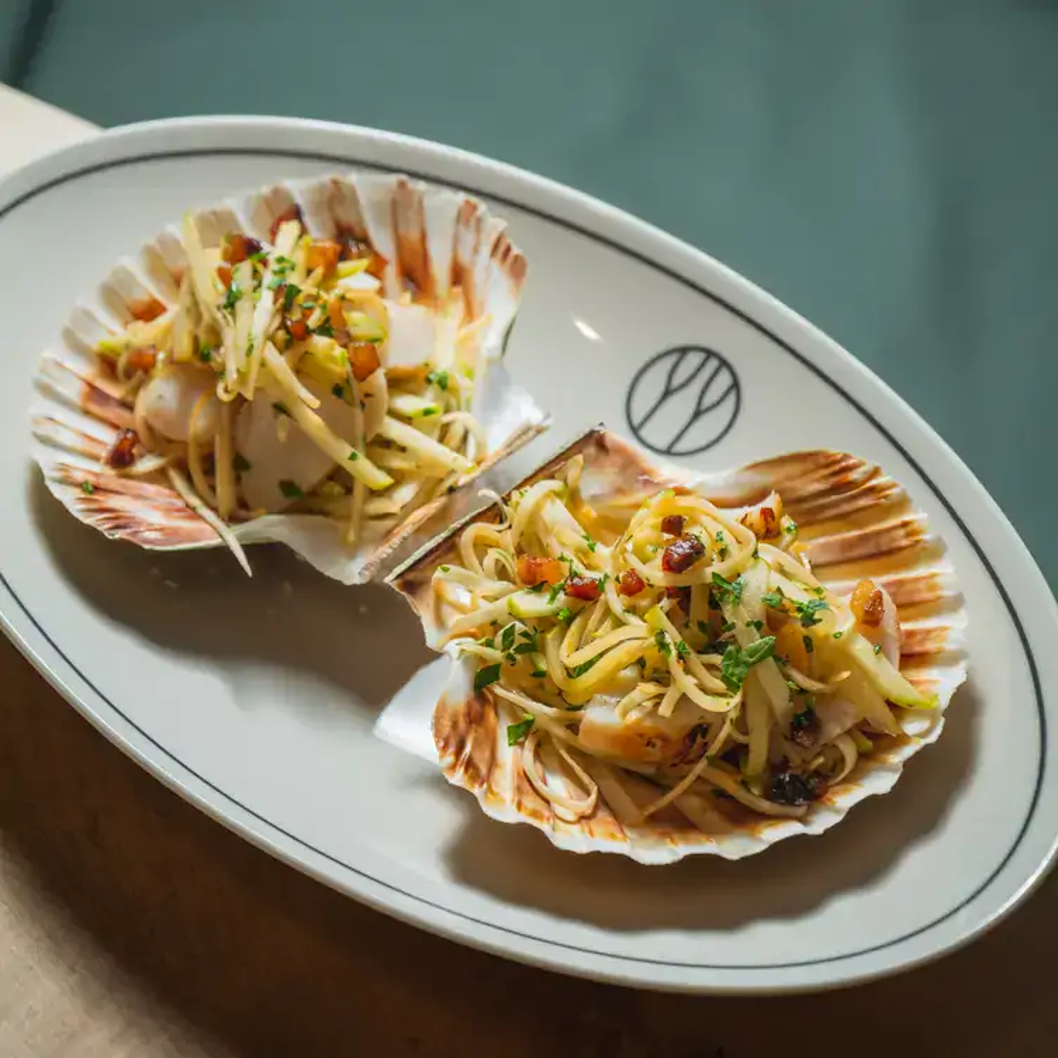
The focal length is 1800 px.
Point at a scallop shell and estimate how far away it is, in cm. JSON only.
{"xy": [836, 550], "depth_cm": 39.5}
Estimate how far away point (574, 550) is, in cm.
38.2
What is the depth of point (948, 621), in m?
0.382
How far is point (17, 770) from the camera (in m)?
0.371
